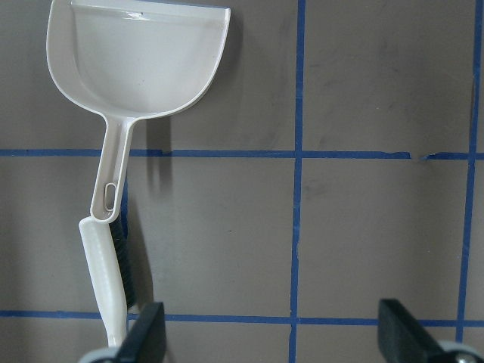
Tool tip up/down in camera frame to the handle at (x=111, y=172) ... Up
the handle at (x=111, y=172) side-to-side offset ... 176 mm to the left
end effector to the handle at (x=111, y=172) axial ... 273 mm
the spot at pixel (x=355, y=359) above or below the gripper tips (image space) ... Below
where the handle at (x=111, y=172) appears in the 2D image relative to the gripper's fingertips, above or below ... Above
